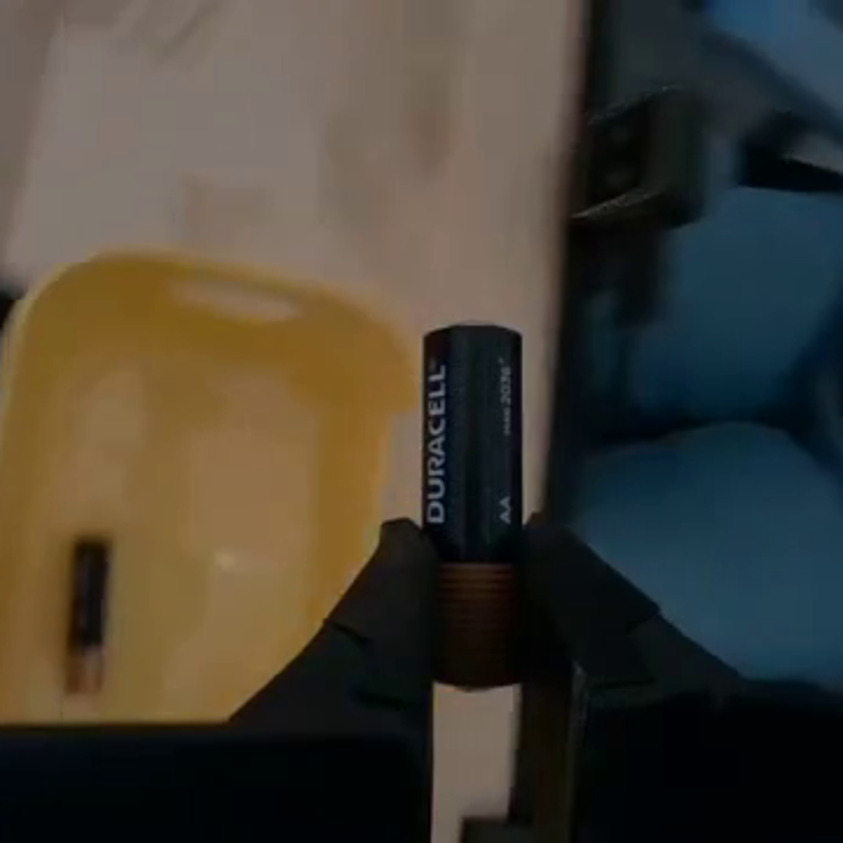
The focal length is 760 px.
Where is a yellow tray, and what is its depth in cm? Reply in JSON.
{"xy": [204, 389], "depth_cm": 23.7}
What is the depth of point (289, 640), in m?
0.240
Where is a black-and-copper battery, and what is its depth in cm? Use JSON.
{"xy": [474, 406], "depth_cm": 10.1}
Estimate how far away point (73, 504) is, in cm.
21.8
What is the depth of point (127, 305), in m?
0.199
